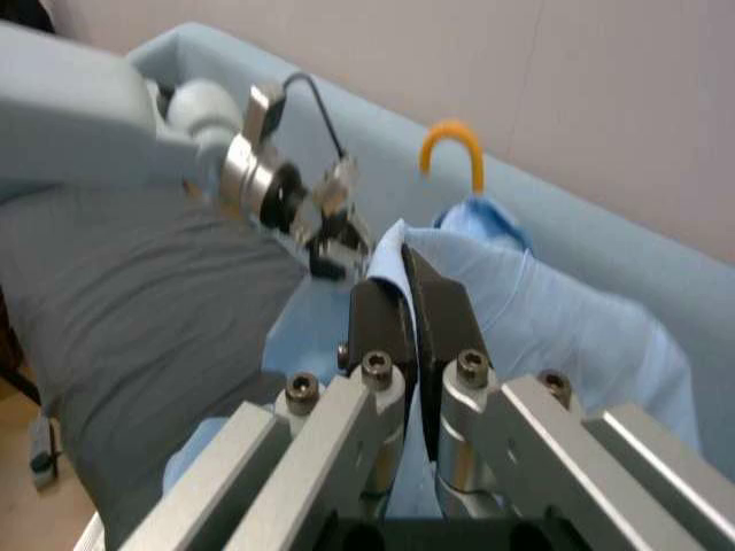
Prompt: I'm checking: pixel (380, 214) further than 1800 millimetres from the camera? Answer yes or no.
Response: No.

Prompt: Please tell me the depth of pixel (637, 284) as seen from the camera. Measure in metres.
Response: About 0.570 metres.

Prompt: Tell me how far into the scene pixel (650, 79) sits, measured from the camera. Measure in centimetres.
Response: About 59.5 centimetres.

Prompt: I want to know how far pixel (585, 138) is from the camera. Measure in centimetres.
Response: About 67.8 centimetres.

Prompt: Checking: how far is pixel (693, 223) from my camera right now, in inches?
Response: About 23.7 inches.

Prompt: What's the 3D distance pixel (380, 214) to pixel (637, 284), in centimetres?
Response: About 50.7 centimetres.

